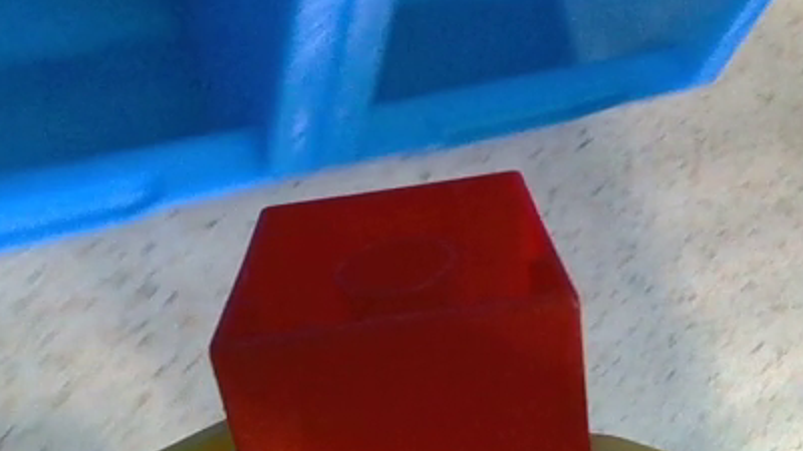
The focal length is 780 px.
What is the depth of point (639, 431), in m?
0.31
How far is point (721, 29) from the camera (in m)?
0.25
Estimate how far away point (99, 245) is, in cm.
23.5
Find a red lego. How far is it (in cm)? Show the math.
Pixel: (398, 359)
Endpoints: (236, 443), (583, 393)
Size in the image = sqrt((583 - 236)^2 + (443 - 393)^2) = 351 px
Real size ≈ 3.3 cm
Depth = focal length * real size / size in the image = 780 * 3.3 / 351 = 7.3 cm
